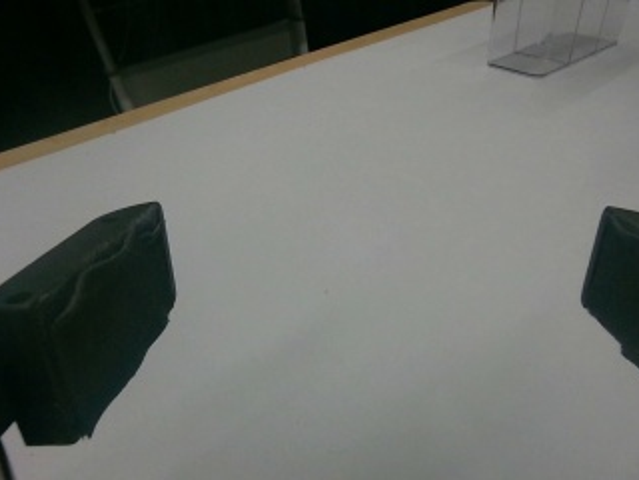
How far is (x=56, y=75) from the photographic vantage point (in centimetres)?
170.2

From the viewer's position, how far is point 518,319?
0.178 m

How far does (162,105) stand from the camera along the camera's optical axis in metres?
0.477

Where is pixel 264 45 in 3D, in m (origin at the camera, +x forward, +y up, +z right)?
(1.852, 0.826, -0.229)

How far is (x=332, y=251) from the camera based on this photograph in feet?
0.750

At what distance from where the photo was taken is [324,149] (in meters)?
0.317

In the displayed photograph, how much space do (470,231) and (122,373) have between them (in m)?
0.192

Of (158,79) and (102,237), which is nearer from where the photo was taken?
(102,237)

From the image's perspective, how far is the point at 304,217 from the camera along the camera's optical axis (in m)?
0.255

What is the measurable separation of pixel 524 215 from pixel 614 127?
0.133 metres

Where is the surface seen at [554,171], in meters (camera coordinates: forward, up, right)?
(0.258, 0.043, 0.145)

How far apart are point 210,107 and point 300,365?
0.308 metres

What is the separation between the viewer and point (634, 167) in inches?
9.89

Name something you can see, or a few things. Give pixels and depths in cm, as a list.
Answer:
- organiser (556,33): 35.6 cm

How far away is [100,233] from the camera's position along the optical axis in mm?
75

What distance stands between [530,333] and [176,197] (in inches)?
8.88

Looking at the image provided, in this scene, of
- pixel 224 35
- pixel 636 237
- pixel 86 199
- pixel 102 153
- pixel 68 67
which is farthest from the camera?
pixel 224 35

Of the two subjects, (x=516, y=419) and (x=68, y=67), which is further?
(x=68, y=67)
